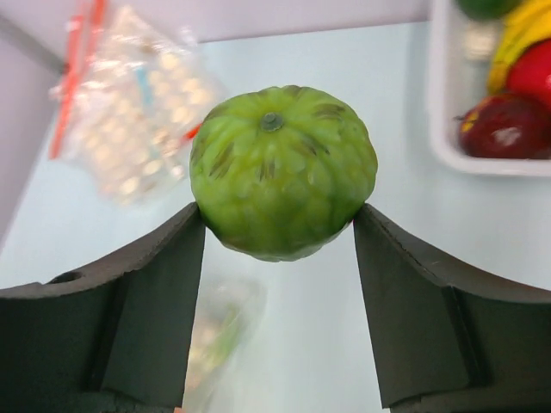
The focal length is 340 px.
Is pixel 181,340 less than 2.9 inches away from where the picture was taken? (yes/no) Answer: no
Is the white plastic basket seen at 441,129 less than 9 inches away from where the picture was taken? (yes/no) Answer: no
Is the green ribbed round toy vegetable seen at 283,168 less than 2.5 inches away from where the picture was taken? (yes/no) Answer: no
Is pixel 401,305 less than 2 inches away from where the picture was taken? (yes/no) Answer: no
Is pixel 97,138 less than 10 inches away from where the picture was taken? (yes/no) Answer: no
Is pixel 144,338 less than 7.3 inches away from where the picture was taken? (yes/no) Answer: yes
